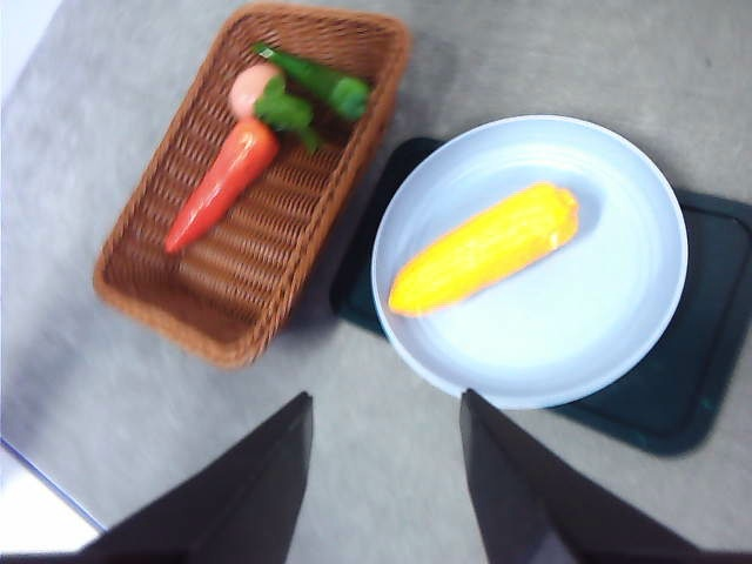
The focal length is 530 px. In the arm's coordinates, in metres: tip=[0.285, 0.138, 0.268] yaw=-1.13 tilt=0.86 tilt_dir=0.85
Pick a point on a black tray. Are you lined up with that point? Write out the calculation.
Black tray: at (659, 408)
Spot straight below the gripper: (546, 471)
Gap right in the picture ≈ 0.067 m
Gap up in the picture ≈ 0.035 m
Picture right, in the arm's axes = (cos(yaw), sin(yaw)) = (cos(-1.13), sin(-1.13)) = (0.427, -0.904)
Picture up, in the arm's axes = (-sin(yaw), cos(yaw)) = (0.904, 0.427)
Move = gap right × picture right + gap up × picture up = 0.067 × (0.427, -0.904) + 0.035 × (0.904, 0.427) = (0.060, -0.046) m
Target = tip + move = (0.285, 0.138) + (0.060, -0.046) = (0.345, 0.092) m
Distance to move = √(0.060² + (-0.046)²) = 0.076 m
Lined up (within 0.02 m)? 0.076 ≥ 0.02, so no
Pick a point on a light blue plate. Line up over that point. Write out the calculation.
Light blue plate: at (562, 328)
Spot straight below the gripper: (546, 471)
Gap right in the picture ≈ 0.020 m
Gap up in the picture ≈ 0.085 m
Picture right, in the arm's axes = (cos(yaw), sin(yaw)) = (cos(-1.13), sin(-1.13)) = (0.427, -0.904)
Picture up, in the arm's axes = (-sin(yaw), cos(yaw)) = (0.904, 0.427)
Move = gap right × picture right + gap up × picture up = 0.020 × (0.427, -0.904) + 0.085 × (0.904, 0.427) = (0.085, 0.018) m
Target = tip + move = (0.285, 0.138) + (0.085, 0.018) = (0.370, 0.156) m
Distance to move = √(0.085² + 0.018²) = 0.087 m
Already lined up (within 0.02 m)? 0.087 ≥ 0.02, so no
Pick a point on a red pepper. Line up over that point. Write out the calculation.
Red pepper: at (249, 149)
Spot straight below the gripper: (546, 471)
Gap right in the picture ≈ -0.199 m
Gap up in the picture ≈ 0.246 m
Picture right, in the arm's axes = (cos(yaw), sin(yaw)) = (cos(-1.13), sin(-1.13)) = (0.427, -0.904)
Picture up, in the arm's axes = (-sin(yaw), cos(yaw)) = (0.904, 0.427)
Move = gap right × picture right + gap up × picture up = -0.199 × (0.427, -0.904) + 0.246 × (0.904, 0.427) = (0.137, 0.285) m
Target = tip + move = (0.285, 0.138) + (0.137, 0.285) = (0.422, 0.423) m
Distance to move = √(0.137² + 0.285²) = 0.316 m
Already lined up (within 0.02 m)? 0.316 ≥ 0.02, so no
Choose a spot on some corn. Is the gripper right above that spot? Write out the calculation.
Corn: at (510, 235)
Spot straight below the gripper: (546, 471)
Gap right in the picture ≈ 0.001 m
Gap up in the picture ≈ 0.133 m
Picture right, in the arm's axes = (cos(yaw), sin(yaw)) = (cos(-1.13), sin(-1.13)) = (0.427, -0.904)
Picture up, in the arm's axes = (-sin(yaw), cos(yaw)) = (0.904, 0.427)
Move = gap right × picture right + gap up × picture up = 0.001 × (0.427, -0.904) + 0.133 × (0.904, 0.427) = (0.121, 0.056) m
Target = tip + move = (0.285, 0.138) + (0.121, 0.056) = (0.406, 0.194) m
Distance to move = √(0.121² + 0.056²) = 0.133 m
Lined up (within 0.02 m)? 0.133 ≥ 0.02, so no
